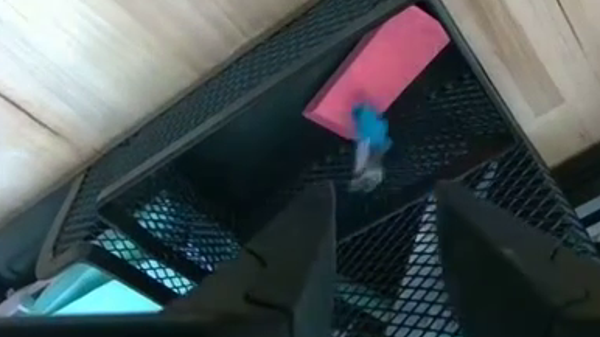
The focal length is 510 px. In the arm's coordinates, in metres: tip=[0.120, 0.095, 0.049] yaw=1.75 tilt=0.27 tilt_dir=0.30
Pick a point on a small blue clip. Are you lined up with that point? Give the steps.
Small blue clip: pixel (367, 129)
Spot straight below the gripper: (379, 80)
Offset right in the picture ≈ -0.003 m
Offset up in the picture ≈ -0.016 m
Picture right, in the arm's axes = (cos(yaw), sin(yaw)) = (cos(1.75), sin(1.75)) = (-0.178, 0.984)
Picture up, in the arm's axes = (-sin(yaw), cos(yaw)) = (-0.984, -0.178)
Move = offset right × picture right + offset up × picture up = -0.003 × (-0.178, 0.984) + (-0.016) × (-0.984, -0.178) = (0.016, 0.000) m
Goal = tip + move = (0.120, 0.095) + (0.016, 0.000) = (0.136, 0.095) m
Distance to move = √(0.016² + 0.000²) = 0.016 m
Lined up (within 0.02 m)? 0.016 < 0.02, so yes
